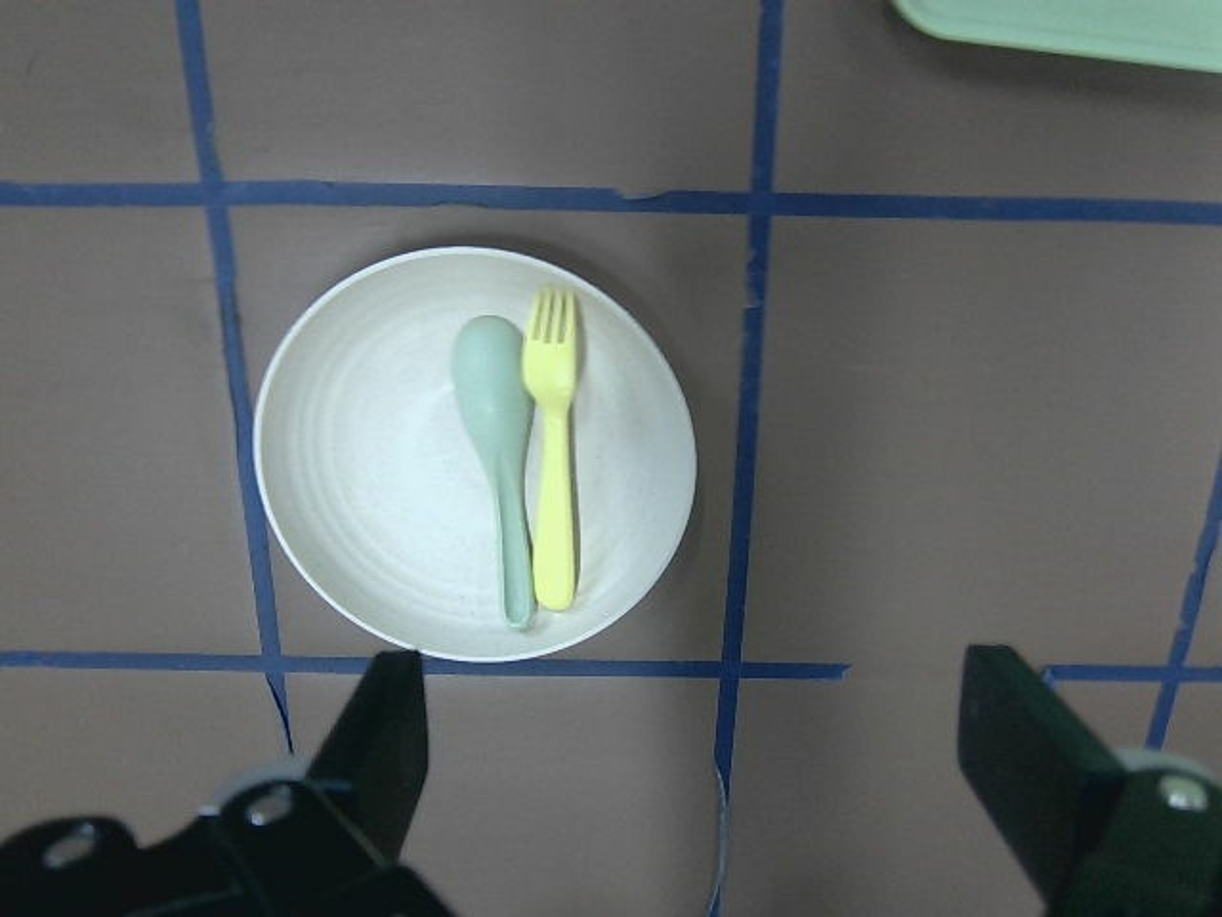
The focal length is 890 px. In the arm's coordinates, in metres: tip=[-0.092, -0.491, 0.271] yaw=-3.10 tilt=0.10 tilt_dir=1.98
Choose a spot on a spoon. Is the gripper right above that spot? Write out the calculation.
Spoon: pixel (485, 362)
Going straight down, the gripper lands at: (642, 368)
Gap right in the picture ≈ -0.071 m
Gap up in the picture ≈ 0.007 m
Picture right, in the arm's axes = (cos(yaw), sin(yaw)) = (cos(-3.10), sin(-3.10)) = (-0.999, -0.042)
Picture up, in the arm's axes = (-sin(yaw), cos(yaw)) = (0.042, -0.999)
Move = gap right × picture right + gap up × picture up = -0.071 × (-0.999, -0.042) + 0.007 × (0.042, -0.999) = (0.071, -0.004) m
Target = tip + move = (-0.092, -0.491) + (0.071, -0.004) = (-0.021, -0.495) m
Distance to move = √(0.071² + (-0.004)²) = 0.071 m
Lined up (within 0.02 m)? 0.071 ≥ 0.02, so no
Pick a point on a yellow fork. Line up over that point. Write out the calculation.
Yellow fork: pixel (548, 352)
Going straight down, the gripper lands at: (642, 368)
Gap right in the picture ≈ -0.042 m
Gap up in the picture ≈ 0.013 m
Picture right, in the arm's axes = (cos(yaw), sin(yaw)) = (cos(-3.10), sin(-3.10)) = (-0.999, -0.042)
Picture up, in the arm's axes = (-sin(yaw), cos(yaw)) = (0.042, -0.999)
Move = gap right × picture right + gap up × picture up = -0.042 × (-0.999, -0.042) + 0.013 × (0.042, -0.999) = (0.043, -0.011) m
Target = tip + move = (-0.092, -0.491) + (0.043, -0.011) = (-0.049, -0.502) m
Distance to move = √(0.043² + (-0.011)²) = 0.044 m
Lined up before the move (within 0.02 m)? 0.044 ≥ 0.02, so no
